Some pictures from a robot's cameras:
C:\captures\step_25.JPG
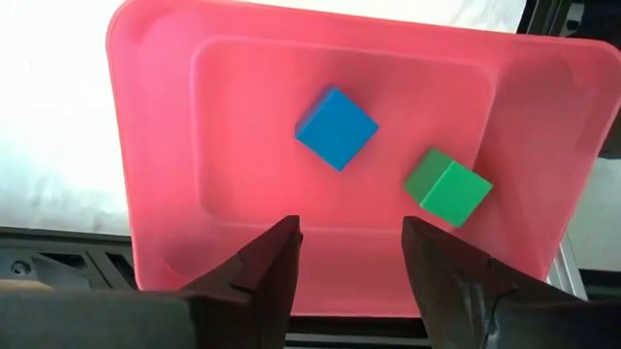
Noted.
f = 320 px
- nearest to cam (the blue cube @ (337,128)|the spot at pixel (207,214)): The blue cube @ (337,128).
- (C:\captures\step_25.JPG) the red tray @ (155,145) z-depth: 13.8 cm.
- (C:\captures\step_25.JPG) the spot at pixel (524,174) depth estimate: 16.3 cm.
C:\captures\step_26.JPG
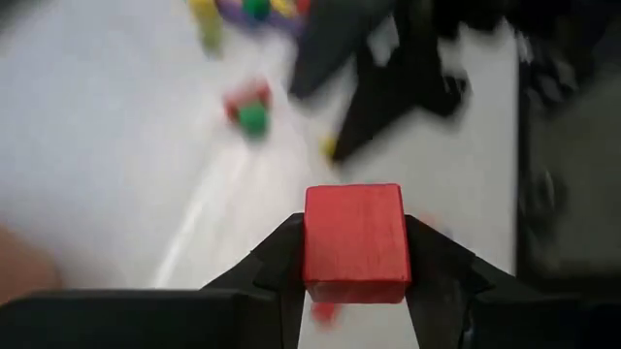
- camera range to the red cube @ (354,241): 9.0 cm.
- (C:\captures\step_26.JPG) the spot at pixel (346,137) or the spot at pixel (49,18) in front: The spot at pixel (346,137).
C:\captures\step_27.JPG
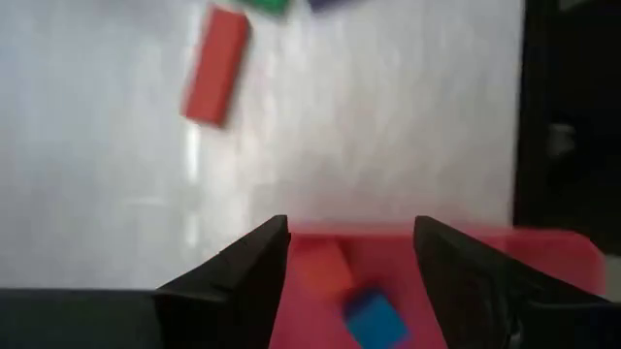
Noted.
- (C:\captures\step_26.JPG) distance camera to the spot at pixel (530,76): 55.2 cm.
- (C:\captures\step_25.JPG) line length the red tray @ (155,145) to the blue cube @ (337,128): 8.4 cm.
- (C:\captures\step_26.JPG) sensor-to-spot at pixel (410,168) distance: 42.3 cm.
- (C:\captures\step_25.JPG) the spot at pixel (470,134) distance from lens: 19.3 cm.
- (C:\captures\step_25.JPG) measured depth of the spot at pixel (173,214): 16.2 cm.
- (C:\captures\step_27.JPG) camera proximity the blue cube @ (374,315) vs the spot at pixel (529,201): The blue cube @ (374,315).
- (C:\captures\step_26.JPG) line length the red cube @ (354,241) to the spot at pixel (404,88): 11.2 cm.
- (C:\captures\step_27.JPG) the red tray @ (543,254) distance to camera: 19.2 cm.
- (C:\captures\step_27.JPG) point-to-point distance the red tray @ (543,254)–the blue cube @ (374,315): 11.1 cm.
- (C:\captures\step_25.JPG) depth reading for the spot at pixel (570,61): 12.9 cm.
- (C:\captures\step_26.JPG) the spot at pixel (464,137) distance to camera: 46.4 cm.
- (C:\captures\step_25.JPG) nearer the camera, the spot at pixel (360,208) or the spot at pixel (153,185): The spot at pixel (153,185).
